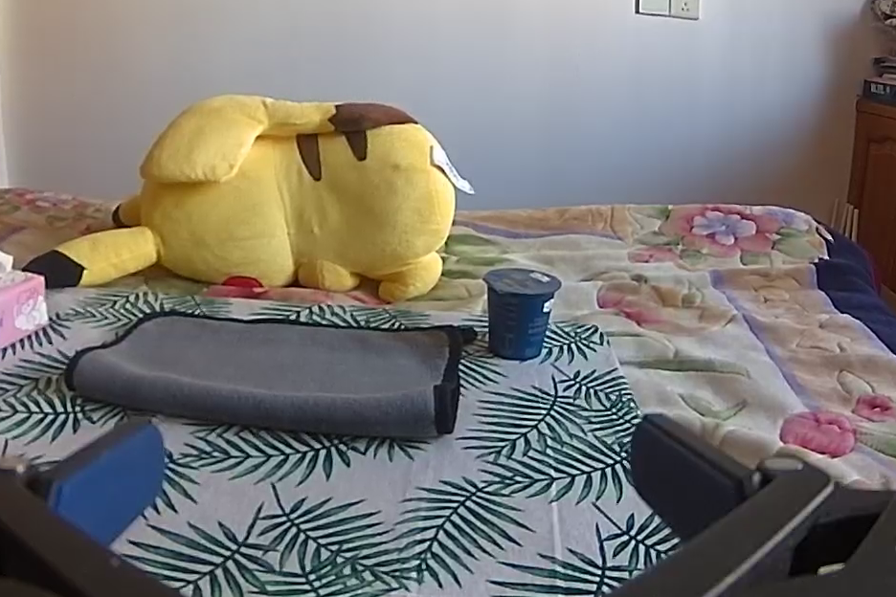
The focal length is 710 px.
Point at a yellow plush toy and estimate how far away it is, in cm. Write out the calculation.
Location: (320, 195)
Edges: (244, 276), (252, 97)
Size in the image = sqrt((252 - 244)**2 + (276 - 97)**2) = 179 px
True size ~ 21.7 cm
Depth = focal length * true size / size in the image = 710 * 21.7 / 179 = 86.1 cm
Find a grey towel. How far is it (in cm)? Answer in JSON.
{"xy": [251, 372], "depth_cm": 54.3}
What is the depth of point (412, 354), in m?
0.596
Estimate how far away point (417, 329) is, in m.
0.642
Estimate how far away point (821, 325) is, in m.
0.721
